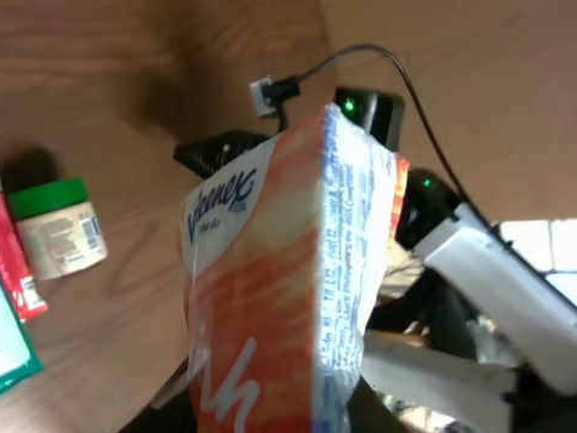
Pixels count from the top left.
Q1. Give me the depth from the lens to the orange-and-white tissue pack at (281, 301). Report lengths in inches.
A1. 2.4 inches.

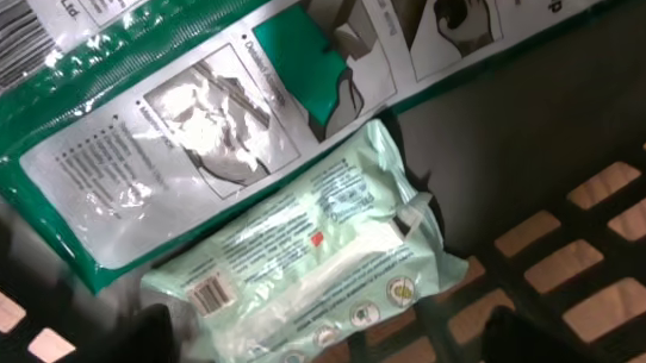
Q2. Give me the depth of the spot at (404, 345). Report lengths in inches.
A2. 6.3 inches.

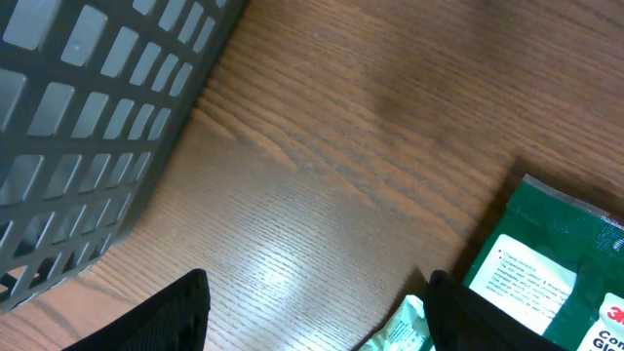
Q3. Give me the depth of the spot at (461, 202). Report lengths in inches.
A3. 10.0 inches.

